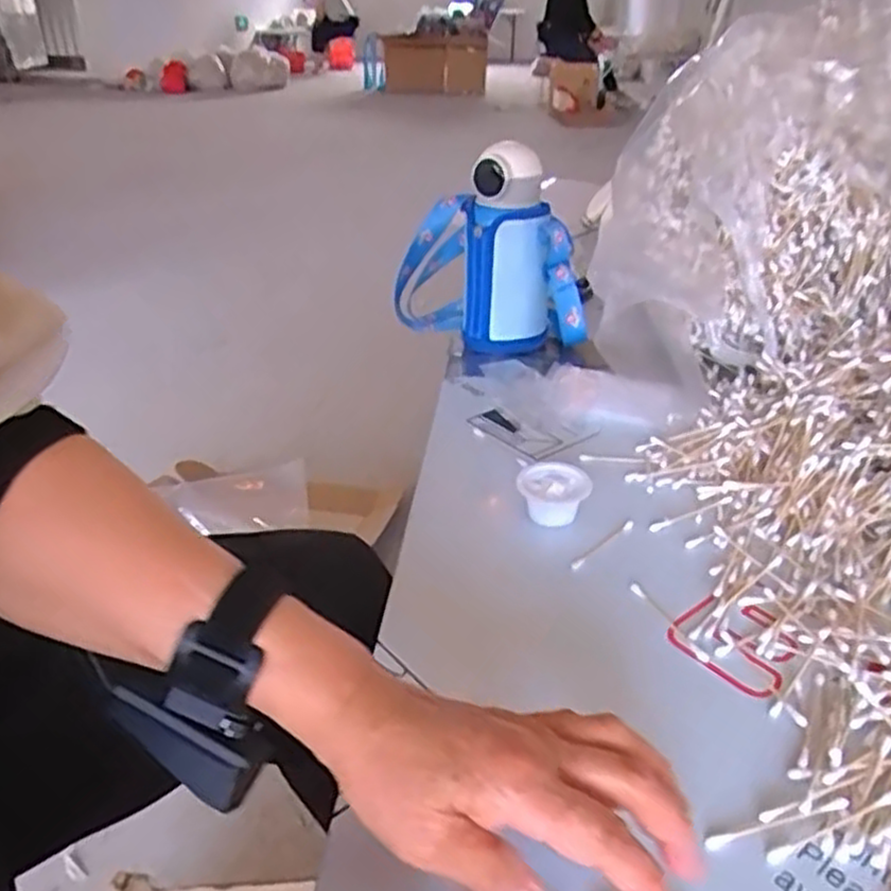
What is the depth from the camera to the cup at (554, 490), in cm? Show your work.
Edge pixels: (516, 487), (592, 487)
True size across the line of sight ≈ 5.7 cm
Size in the image = 592 − 516 = 76 px
Focal length ≈ 770 px
Depth = focal length × true size / size in the image = 770 × 5.7 / 76 = 57.8 cm
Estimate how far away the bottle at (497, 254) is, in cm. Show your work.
Edge pixels: (502, 141), (502, 357)
True size across the line of sight ≈ 23.7 cm
Size in the image = 357 − 141 = 216 px
Depth = focal length × true size / size in the image = 770 × 23.7 / 216 = 84.5 cm
